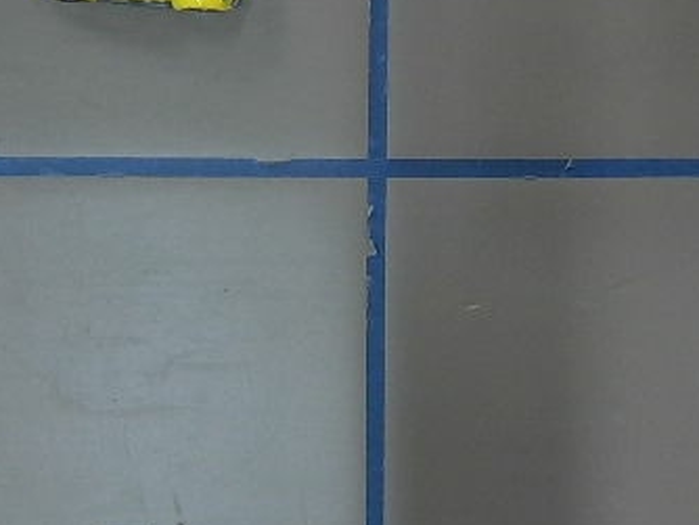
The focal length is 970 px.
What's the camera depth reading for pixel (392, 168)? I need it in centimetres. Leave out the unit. 51.0
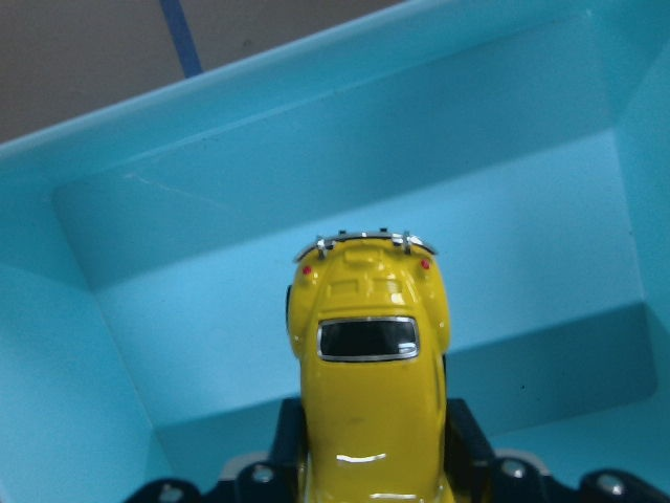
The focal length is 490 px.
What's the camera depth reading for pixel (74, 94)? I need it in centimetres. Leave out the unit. 26.1
